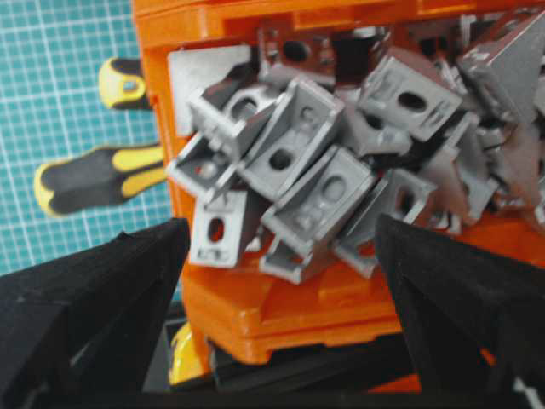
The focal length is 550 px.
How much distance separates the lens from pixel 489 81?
0.593ft

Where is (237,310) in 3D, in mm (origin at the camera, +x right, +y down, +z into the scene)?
(-11, 32, 184)

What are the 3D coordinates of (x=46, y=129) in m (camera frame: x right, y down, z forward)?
(-0.172, -0.064, 0.426)

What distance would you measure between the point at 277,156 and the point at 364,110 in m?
0.033

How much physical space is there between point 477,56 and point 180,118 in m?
0.099

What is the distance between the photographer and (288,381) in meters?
0.215

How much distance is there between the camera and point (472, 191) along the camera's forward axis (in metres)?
0.207

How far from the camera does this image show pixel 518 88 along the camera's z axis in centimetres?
18.0

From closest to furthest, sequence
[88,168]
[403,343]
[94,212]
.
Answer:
[403,343] < [88,168] < [94,212]

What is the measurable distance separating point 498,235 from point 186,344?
0.175 metres

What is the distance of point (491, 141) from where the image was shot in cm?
19.6

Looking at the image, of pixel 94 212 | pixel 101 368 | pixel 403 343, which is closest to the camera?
pixel 101 368

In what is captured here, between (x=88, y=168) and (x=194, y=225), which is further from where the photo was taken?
(x=88, y=168)

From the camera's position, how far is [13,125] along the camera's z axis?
0.423 metres

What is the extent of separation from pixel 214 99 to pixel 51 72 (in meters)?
0.290

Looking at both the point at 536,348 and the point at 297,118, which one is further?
the point at 297,118

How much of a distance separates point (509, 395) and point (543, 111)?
0.473ft

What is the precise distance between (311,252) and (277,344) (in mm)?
33

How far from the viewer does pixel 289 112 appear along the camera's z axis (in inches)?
7.25

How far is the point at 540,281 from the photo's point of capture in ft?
0.305

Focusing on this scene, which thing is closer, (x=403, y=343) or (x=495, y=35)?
(x=495, y=35)

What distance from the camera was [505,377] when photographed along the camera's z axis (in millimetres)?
80

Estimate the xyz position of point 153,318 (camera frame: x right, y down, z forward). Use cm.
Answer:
(-2.7, 2.5, 13.0)
